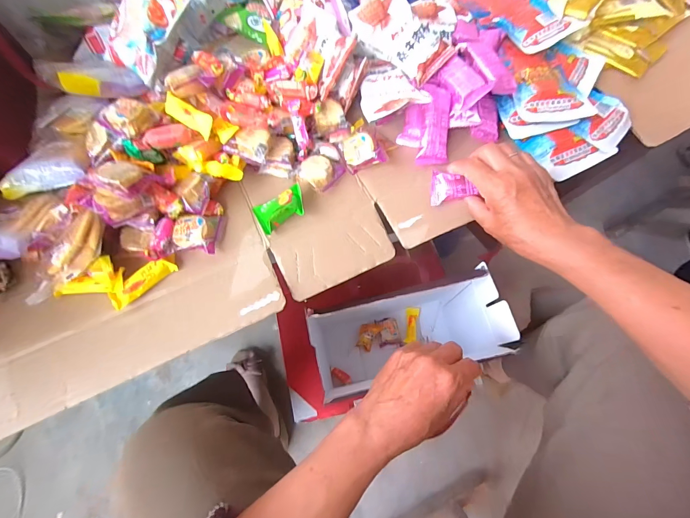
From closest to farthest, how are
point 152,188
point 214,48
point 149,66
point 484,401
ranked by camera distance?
1. point 152,188
2. point 149,66
3. point 214,48
4. point 484,401

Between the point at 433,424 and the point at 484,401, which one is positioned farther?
the point at 484,401

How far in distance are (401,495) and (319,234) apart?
60.5cm

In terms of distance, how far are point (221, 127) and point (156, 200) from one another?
11.0cm

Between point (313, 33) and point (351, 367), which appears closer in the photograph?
point (313, 33)

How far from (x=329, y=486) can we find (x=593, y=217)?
1.02 m

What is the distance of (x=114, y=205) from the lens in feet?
1.06

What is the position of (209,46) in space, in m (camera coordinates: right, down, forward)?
(-0.202, -0.317, 0.484)

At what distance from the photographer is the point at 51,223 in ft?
1.13

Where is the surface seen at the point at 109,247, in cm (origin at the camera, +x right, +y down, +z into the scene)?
(-25.4, -1.2, 35.0)

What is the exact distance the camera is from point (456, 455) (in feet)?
2.26

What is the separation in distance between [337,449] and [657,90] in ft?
2.15

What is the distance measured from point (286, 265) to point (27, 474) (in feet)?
2.72

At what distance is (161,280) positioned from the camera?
1.194 ft

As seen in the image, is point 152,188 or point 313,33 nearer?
point 152,188

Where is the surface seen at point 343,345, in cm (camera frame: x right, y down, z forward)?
(-0.3, 17.6, 65.9)

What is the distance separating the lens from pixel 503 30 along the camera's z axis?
46.7cm

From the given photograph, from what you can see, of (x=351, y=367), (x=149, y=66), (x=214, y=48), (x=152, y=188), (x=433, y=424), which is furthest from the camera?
(x=351, y=367)

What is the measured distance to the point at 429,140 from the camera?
0.41 m

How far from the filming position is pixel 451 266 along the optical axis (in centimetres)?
82.1

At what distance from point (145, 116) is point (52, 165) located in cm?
12.1

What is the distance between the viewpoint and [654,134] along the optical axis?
0.45 m

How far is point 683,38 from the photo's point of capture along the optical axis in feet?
1.65
